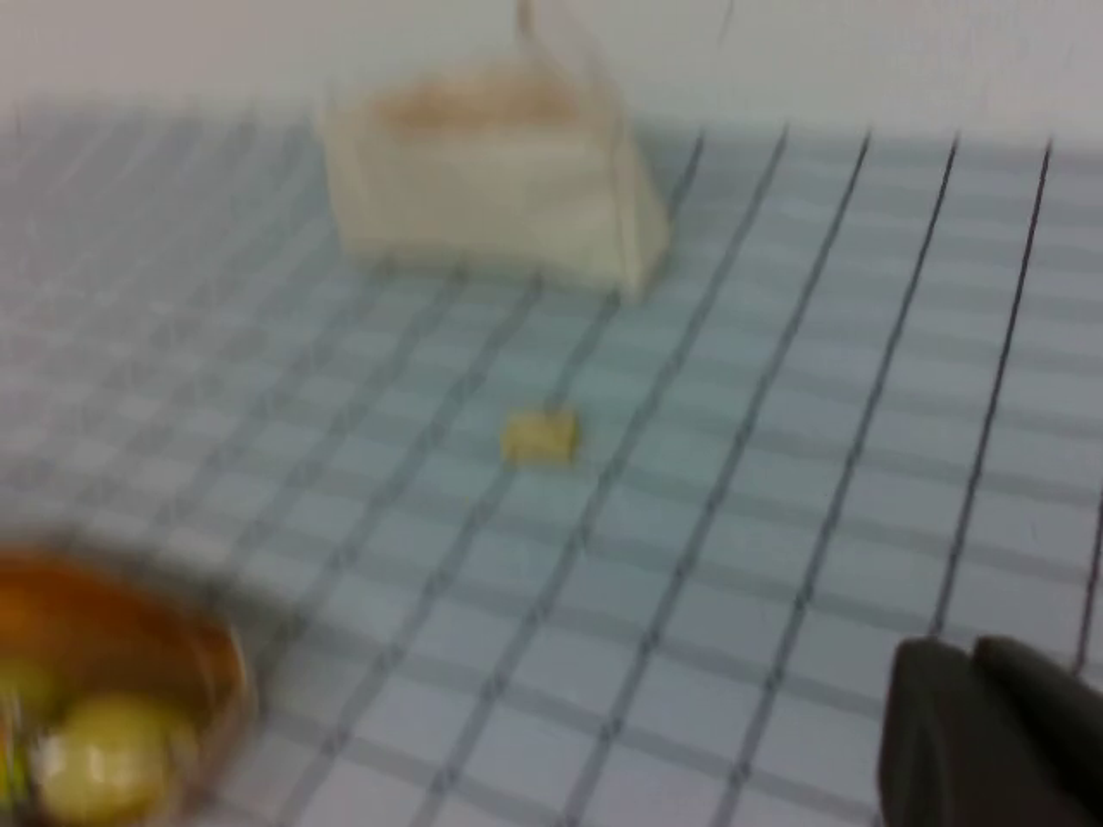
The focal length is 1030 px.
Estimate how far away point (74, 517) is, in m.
0.521
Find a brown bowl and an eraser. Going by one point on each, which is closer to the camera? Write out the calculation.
Brown bowl: pixel (123, 683), depth ≈ 43.0 cm
Eraser: pixel (538, 436), depth ≈ 50.1 cm
Compare the depths: 43.0 < 50.1
Closer to the camera: brown bowl
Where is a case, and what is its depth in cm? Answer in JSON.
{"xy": [490, 181], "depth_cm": 53.6}
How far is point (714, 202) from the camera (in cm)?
61.6
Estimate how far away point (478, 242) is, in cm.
58.0
